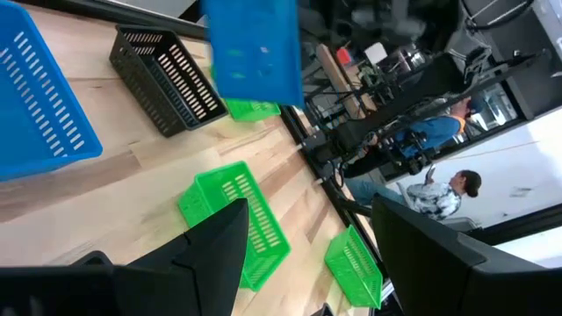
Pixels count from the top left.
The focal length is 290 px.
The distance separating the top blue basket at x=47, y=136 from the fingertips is 279 millimeters.
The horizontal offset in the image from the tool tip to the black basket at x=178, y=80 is 180 millimeters left.
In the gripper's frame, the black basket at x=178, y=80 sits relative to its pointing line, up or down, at 22 millimeters up.
